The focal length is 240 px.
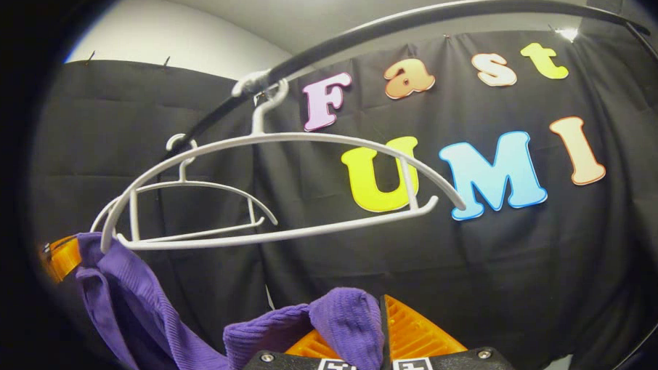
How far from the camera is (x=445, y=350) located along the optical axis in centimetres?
6.3

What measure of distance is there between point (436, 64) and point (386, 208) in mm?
754

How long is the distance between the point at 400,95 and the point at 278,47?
6.752 ft

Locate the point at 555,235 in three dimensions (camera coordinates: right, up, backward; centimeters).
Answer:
(70.7, -18.8, -46.2)

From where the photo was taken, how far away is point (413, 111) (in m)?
0.84

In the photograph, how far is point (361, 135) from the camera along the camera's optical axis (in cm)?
94.8

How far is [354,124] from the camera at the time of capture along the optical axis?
977 millimetres

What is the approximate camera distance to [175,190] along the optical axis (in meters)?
0.84

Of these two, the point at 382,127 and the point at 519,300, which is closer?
the point at 519,300

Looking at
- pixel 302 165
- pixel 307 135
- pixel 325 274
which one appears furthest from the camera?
pixel 302 165

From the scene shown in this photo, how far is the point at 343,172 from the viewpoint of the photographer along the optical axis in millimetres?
957

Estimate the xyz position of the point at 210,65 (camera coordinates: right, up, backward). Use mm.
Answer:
(-1059, 1106, -1533)

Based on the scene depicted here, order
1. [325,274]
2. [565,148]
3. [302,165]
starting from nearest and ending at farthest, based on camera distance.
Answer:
1. [565,148]
2. [325,274]
3. [302,165]

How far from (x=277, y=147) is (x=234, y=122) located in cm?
33.4

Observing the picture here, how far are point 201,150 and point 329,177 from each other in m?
0.79

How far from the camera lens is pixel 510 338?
1.483 feet

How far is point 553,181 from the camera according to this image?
495mm

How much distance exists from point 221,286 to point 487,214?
1.11 m

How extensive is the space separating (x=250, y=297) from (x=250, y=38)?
248.3 centimetres

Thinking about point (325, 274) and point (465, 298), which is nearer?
point (465, 298)

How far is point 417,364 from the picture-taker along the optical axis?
5.5 cm

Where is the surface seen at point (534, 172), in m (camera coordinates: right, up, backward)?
(0.665, 0.052, -0.543)
